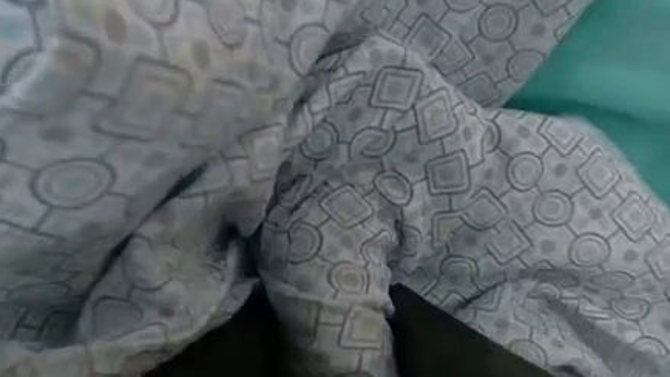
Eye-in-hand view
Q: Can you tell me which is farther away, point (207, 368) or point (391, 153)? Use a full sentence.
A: From the camera's viewpoint, the farther of point (207, 368) and point (391, 153) is point (391, 153).
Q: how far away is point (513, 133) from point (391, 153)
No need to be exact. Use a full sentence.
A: The distance from point (391, 153) to point (513, 133) is 0.03 m.
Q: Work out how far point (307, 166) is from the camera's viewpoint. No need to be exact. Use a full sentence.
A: The distance from the camera to point (307, 166) is 0.09 m.
